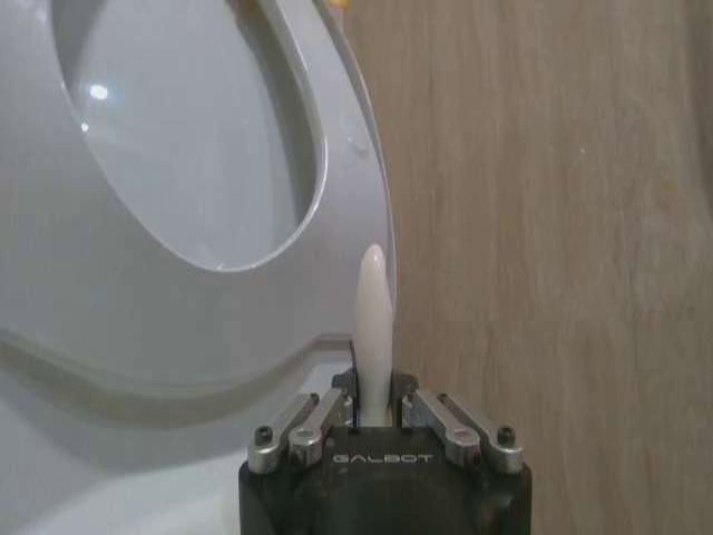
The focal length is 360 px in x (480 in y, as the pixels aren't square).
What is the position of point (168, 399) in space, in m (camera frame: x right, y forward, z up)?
(-0.133, 0.254, -0.068)

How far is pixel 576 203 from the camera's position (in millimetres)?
535

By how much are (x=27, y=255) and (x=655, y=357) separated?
622 millimetres

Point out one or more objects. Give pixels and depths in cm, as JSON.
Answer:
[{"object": "lid", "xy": [166, 167], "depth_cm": 30.9}]

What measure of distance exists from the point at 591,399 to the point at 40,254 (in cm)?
60.0

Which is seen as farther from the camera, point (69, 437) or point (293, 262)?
point (293, 262)

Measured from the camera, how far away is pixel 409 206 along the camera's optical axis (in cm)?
74.7

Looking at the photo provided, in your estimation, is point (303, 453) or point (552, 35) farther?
point (552, 35)

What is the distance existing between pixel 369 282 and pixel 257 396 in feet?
0.513

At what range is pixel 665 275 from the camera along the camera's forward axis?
17.97 inches

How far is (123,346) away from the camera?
0.220 meters

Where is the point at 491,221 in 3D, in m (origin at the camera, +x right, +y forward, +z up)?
(0.232, 0.624, 0.065)

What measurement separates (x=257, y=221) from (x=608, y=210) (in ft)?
1.575

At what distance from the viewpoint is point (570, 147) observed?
0.549 metres

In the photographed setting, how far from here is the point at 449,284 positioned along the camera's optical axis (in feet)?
2.191

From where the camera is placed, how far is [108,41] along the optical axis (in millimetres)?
294

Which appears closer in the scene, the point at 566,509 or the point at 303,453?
the point at 303,453

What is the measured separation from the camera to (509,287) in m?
0.592
